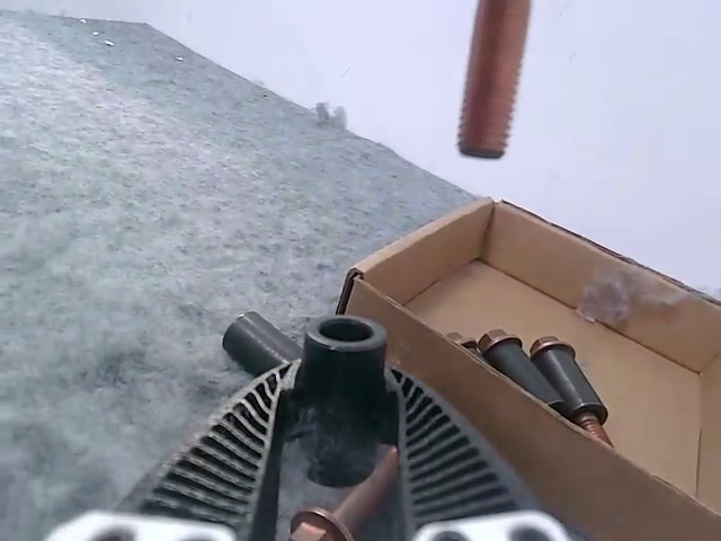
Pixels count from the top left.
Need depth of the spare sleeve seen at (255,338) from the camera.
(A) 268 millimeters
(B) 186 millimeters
B
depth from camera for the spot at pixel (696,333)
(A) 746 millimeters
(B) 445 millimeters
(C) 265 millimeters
C
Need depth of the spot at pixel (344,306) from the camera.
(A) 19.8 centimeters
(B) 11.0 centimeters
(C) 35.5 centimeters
A
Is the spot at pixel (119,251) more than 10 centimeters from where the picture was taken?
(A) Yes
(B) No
A
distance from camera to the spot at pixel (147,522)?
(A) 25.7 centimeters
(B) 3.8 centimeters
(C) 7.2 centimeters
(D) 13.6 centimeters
C
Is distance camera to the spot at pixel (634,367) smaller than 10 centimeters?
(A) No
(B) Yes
A
